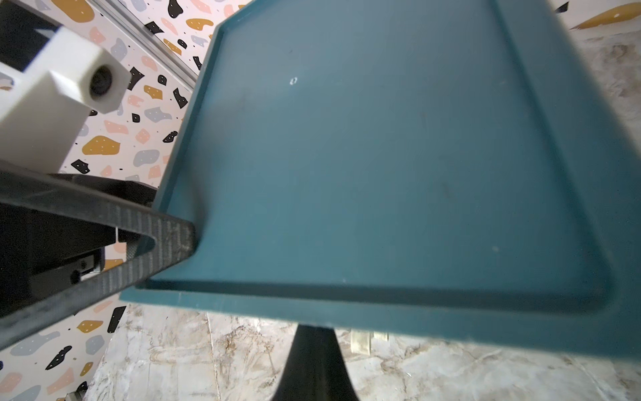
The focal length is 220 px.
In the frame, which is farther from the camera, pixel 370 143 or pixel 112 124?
pixel 112 124

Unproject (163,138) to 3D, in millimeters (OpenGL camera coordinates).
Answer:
(-396, 146, -583)

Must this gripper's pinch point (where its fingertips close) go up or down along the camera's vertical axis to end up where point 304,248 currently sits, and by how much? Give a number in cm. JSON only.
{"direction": "up", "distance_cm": 3.5}

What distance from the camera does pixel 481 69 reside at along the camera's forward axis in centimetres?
7.0

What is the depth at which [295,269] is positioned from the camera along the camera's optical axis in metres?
0.074

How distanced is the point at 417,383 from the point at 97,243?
0.284 metres

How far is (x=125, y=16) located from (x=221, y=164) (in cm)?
60.7

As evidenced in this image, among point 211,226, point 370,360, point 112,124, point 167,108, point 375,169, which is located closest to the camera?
point 375,169

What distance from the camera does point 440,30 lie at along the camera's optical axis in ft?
0.274

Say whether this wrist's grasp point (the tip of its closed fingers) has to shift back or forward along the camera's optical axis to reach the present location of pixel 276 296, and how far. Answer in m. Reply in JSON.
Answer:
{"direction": "back", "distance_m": 0.022}

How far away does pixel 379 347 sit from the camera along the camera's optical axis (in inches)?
9.64

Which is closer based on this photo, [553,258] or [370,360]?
[553,258]

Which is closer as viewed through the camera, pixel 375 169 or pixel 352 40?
pixel 375 169

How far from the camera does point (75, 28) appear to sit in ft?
1.421

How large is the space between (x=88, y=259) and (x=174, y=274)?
67 mm

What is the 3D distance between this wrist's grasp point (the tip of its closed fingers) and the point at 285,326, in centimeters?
24.0

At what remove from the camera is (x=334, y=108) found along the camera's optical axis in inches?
3.74

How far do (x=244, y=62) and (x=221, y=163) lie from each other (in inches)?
2.87

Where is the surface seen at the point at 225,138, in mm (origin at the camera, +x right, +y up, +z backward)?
(-51, 31, -126)

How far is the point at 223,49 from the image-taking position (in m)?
0.173

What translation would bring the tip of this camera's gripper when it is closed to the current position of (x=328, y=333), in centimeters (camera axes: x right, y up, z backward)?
(0.3, 0.8, 2.0)

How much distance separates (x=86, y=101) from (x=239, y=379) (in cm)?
33.7

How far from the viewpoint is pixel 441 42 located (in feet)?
0.267

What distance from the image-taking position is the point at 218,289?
0.086 metres

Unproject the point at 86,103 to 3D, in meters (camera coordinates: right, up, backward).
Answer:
(-0.126, 0.049, -0.123)

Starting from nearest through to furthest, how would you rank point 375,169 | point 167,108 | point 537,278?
point 537,278 → point 375,169 → point 167,108

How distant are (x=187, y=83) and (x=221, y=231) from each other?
0.649 metres
